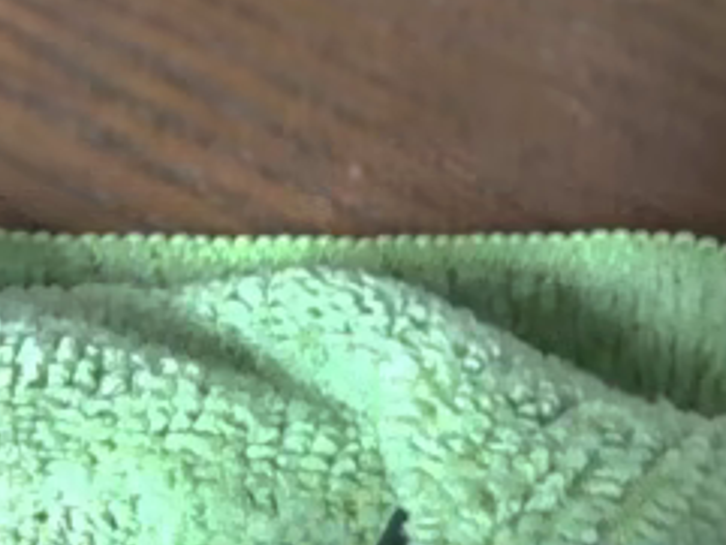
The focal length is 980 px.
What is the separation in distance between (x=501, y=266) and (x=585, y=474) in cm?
4.6

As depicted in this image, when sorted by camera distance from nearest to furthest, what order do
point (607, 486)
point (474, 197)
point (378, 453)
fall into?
point (607, 486) < point (378, 453) < point (474, 197)

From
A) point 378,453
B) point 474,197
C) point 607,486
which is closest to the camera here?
point 607,486

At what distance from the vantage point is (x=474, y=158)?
0.436 feet

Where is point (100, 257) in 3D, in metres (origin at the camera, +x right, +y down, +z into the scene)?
(-0.032, -0.002, 0.127)

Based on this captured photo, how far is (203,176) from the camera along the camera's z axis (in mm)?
131

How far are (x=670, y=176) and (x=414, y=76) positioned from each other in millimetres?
39

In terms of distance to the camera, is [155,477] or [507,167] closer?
[155,477]

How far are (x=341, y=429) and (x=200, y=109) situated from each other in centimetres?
5.1

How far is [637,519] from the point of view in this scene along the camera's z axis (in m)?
0.079

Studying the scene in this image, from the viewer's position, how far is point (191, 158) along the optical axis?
0.432 feet

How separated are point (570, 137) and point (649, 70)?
0.054 feet

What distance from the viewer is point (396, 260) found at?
125 mm

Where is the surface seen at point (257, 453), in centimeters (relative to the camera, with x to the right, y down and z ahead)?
(-1.1, 1.9, 10.8)

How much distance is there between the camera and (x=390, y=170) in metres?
0.132

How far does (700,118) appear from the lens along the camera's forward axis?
13.5 cm

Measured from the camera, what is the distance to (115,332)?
116 millimetres

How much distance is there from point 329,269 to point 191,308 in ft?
0.059

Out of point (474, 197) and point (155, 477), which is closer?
point (155, 477)

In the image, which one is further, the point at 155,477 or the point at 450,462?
the point at 155,477

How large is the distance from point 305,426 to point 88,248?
0.129ft

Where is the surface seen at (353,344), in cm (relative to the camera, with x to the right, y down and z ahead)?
(-0.1, 0.7, 10.3)

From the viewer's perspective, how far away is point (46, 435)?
110 mm
